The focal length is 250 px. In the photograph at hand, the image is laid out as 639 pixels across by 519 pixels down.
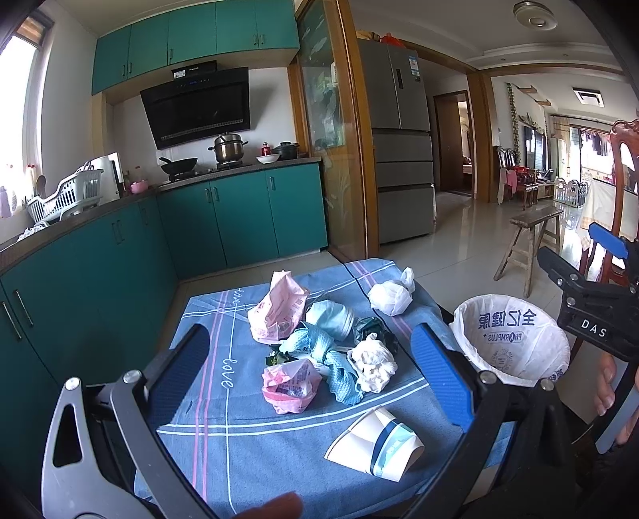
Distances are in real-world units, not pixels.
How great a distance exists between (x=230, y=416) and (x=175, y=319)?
1302 mm

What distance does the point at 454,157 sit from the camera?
13.720 ft

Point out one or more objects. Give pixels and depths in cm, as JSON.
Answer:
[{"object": "table", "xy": [208, 447], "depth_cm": 22.6}]

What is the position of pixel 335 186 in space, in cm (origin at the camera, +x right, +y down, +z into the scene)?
(19.0, -50.7, 171.9)

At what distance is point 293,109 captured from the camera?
2.063 metres

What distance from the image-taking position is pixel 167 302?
1417mm

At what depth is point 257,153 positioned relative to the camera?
2.108 meters

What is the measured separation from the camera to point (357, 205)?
1.477 metres

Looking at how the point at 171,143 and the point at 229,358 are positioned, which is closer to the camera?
the point at 229,358

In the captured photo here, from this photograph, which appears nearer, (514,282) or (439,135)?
(514,282)

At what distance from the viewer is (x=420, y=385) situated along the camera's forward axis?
289mm

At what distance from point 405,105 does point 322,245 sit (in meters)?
1.432

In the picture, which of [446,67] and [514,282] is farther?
[446,67]

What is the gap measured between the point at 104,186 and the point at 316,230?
5.194 ft

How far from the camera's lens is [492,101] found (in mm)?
2703

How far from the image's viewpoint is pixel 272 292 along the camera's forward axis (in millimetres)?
437

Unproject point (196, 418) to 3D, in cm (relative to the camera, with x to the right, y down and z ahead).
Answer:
(-16.1, 23.2, 26.7)

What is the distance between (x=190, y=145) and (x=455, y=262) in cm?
244.2
